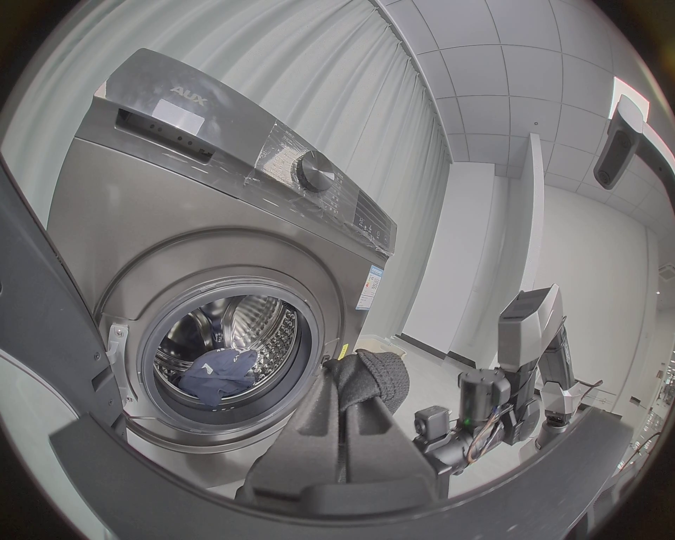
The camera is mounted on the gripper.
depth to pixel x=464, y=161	222.2 cm.
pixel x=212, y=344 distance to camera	47.0 cm.
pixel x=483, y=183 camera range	199.0 cm.
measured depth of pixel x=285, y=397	34.7 cm.
